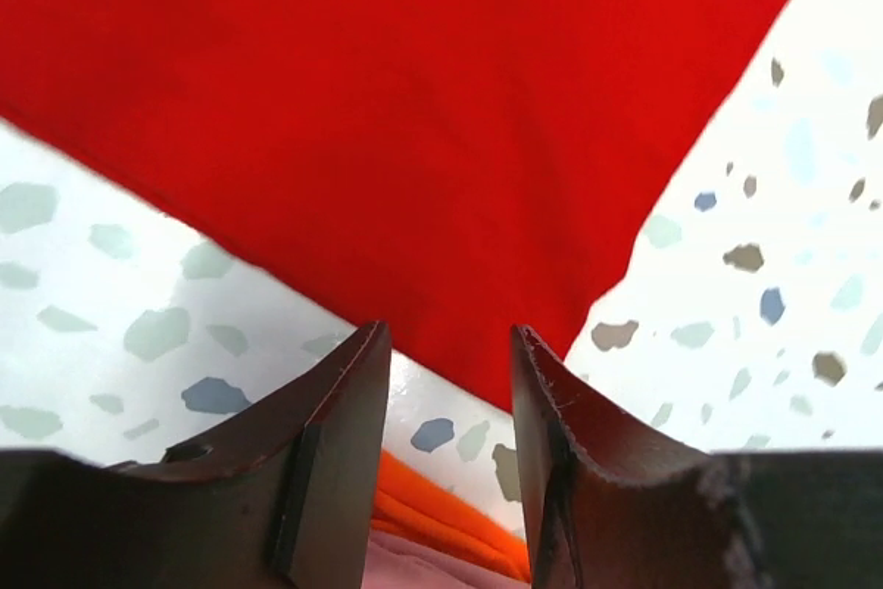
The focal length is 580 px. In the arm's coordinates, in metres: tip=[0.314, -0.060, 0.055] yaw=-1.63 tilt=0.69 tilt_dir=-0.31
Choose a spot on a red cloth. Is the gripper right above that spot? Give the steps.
Red cloth: pixel (427, 96)
Spot straight below the gripper: (425, 288)
Offset right in the image: about 0.000 m
Offset up in the image: about 0.063 m
Image right, in the arm's axes = (cos(yaw), sin(yaw)) = (cos(-1.63), sin(-1.63)) = (-0.059, -0.998)
Image up, in the arm's axes = (-sin(yaw), cos(yaw)) = (0.998, -0.059)
Move = offset right * image right + offset up * image up = 0.000 * (-0.059, -0.998) + 0.063 * (0.998, -0.059) = (0.063, -0.004) m
New position = tip + move = (0.314, -0.060) + (0.063, -0.004) = (0.377, -0.064) m
Length of the move = sqrt(0.063^2 + (-0.004)^2) = 0.063 m
Lined up (within 0.02 m)? 0.063 >= 0.02, so no
